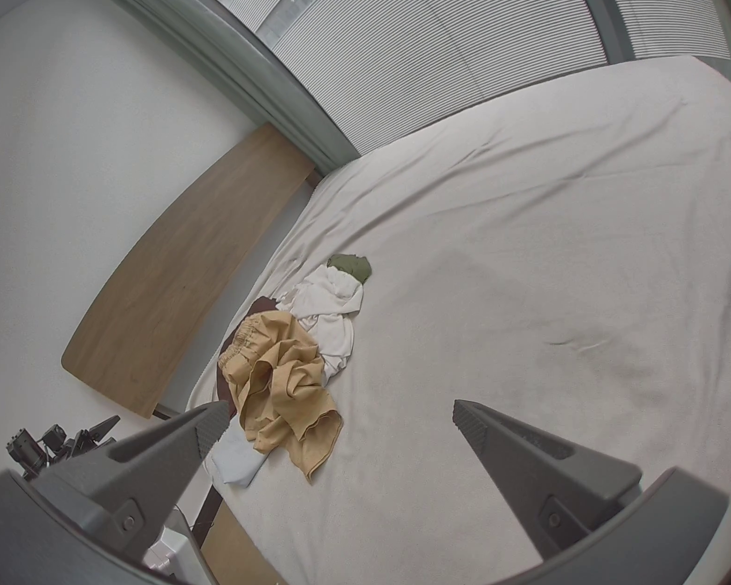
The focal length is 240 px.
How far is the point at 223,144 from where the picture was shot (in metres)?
0.977

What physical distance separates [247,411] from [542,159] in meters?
0.807

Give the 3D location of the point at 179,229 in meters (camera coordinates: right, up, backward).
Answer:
(-0.732, 0.247, -0.772)

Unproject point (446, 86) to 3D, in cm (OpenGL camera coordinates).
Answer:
(38.2, 89.4, -83.2)

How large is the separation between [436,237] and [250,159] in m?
1.043

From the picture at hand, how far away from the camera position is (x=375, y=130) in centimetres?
111.6

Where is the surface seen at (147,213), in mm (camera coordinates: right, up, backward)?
(-874, 316, -710)

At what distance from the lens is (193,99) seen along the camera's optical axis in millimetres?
831

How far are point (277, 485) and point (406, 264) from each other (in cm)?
48.7

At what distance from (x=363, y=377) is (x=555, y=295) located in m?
0.315

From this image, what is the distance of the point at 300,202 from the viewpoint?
131.5 cm

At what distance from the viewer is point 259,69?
2.641 feet

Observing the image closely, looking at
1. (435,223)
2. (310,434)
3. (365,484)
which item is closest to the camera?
(365,484)

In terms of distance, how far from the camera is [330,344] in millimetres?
450

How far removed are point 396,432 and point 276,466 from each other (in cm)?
25.0

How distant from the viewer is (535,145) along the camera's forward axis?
445 mm

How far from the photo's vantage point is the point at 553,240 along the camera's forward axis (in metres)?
0.318

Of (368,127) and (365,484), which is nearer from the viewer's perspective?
(365,484)

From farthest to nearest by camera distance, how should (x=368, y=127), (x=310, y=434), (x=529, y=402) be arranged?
1. (x=368, y=127)
2. (x=310, y=434)
3. (x=529, y=402)

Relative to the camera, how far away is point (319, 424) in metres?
0.368

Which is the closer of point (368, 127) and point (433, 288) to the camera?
point (433, 288)

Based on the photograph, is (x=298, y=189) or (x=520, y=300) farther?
(x=298, y=189)

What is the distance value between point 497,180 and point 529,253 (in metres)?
0.222
